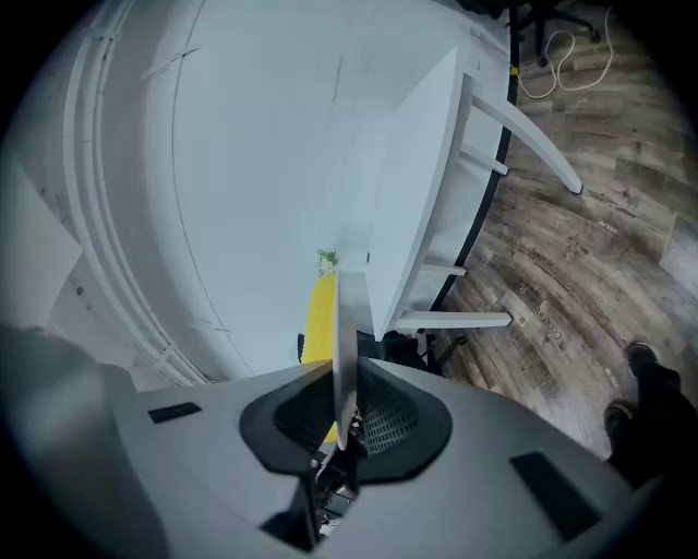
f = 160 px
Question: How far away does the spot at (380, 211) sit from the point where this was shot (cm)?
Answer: 80.0

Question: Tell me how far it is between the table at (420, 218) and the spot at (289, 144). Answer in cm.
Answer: 86.9

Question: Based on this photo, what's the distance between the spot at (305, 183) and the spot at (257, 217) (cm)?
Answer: 40.2

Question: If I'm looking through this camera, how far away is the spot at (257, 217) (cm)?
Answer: 98.2

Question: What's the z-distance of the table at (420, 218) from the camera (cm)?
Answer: 37.6

